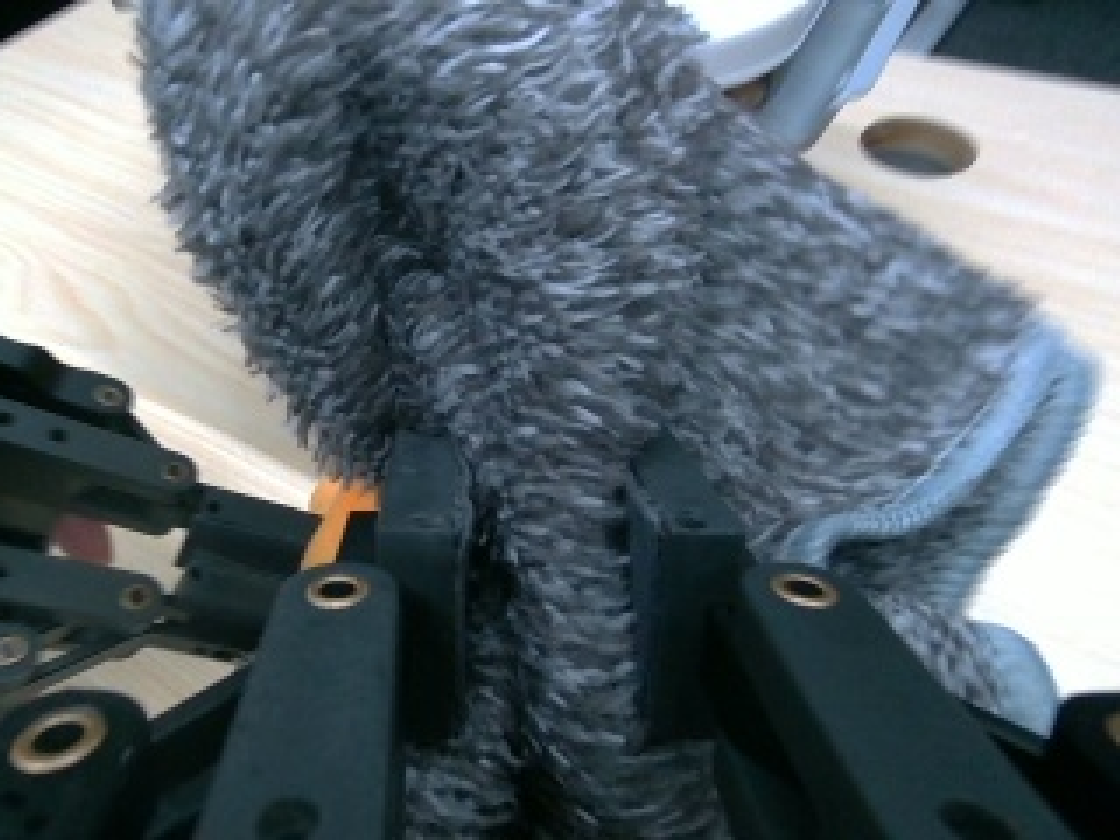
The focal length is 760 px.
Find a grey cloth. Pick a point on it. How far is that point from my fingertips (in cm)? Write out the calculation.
Where the fingertips would meet: pixel (520, 464), depth ≈ 11.2 cm
Grey cloth: pixel (561, 225), depth ≈ 8.6 cm
Ahead = object depth − fingertip depth = 8.6 − 11.2 = -2.6 cm
Right of the fingertips ≈ 0.3 cm
Down from the fingertips ≈ -2.8 cm
Straight-line distance = √(ahead² + right² + down²) = √((-2.6)² + 0.3² + (-2.8)²) = 3.8 cm
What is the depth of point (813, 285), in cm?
10.7
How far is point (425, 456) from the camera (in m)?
0.092
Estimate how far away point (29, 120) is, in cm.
44.4
